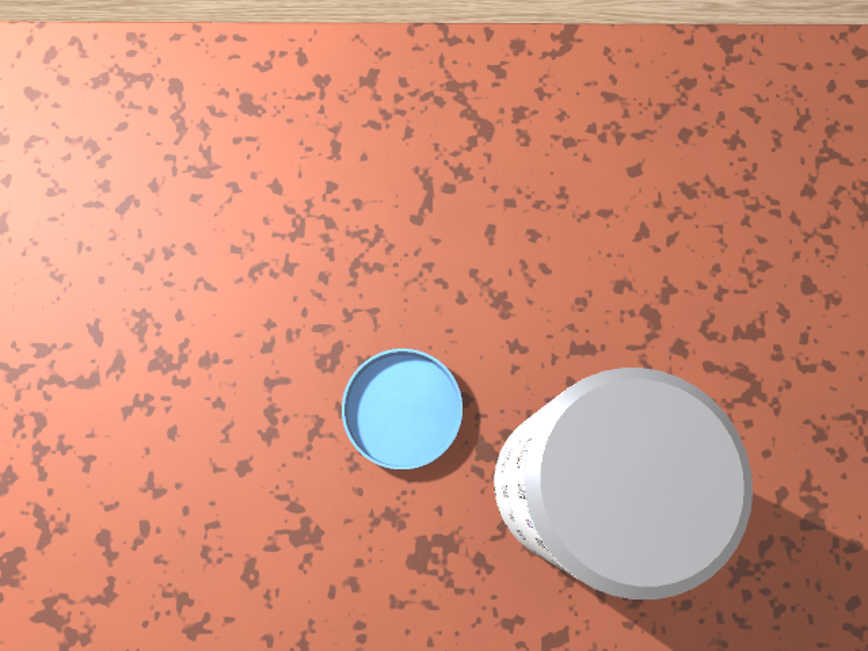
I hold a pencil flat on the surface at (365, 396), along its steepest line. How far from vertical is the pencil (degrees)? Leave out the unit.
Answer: 90
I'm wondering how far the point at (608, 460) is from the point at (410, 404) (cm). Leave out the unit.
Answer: 13.7
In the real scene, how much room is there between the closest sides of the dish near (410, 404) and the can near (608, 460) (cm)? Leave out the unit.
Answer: 2.0
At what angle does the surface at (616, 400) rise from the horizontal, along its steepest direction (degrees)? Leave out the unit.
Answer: 0
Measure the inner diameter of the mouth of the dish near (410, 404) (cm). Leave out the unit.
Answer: 5.0
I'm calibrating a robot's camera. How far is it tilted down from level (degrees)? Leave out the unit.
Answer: 78
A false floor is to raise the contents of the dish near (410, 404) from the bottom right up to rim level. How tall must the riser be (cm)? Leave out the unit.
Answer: 0.6
